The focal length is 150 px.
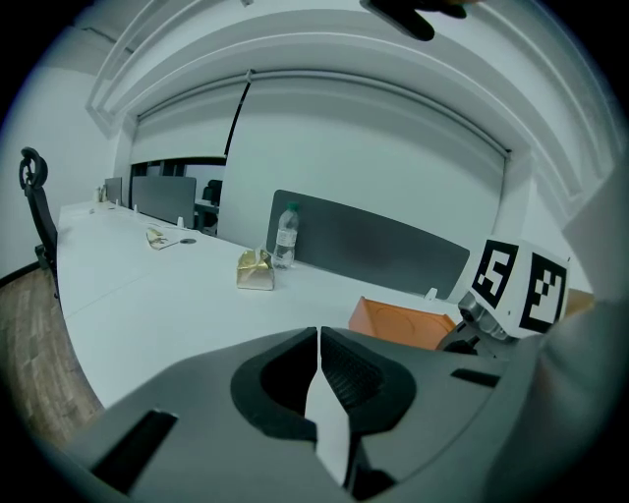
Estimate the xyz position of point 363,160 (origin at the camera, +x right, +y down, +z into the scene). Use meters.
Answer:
(0.222, -0.457, 0.643)

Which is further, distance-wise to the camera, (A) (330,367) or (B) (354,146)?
(B) (354,146)

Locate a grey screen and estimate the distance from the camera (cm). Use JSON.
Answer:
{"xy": [384, 246], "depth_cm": 49.1}

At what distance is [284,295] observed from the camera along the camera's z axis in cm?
36.9

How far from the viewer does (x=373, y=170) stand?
0.65m

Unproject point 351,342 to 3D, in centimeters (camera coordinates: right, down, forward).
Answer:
(2.1, 5.5, 8.3)

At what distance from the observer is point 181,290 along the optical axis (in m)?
0.27

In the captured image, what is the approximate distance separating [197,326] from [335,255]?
444 mm

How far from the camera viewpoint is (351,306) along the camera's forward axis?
391 millimetres

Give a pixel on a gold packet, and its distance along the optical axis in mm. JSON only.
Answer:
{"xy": [257, 271], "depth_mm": 344}

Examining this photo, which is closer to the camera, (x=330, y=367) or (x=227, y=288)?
(x=330, y=367)

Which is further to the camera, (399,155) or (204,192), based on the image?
(204,192)

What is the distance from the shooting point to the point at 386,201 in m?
0.68

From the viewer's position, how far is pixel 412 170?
0.62 meters

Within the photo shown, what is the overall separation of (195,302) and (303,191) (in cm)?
66.1

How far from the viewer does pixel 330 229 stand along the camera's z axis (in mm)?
499

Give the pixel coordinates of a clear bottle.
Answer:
(286,236)

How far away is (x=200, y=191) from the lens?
88.38 inches

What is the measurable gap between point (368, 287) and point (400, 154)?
66.4 cm

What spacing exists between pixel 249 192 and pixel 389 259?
0.79 meters
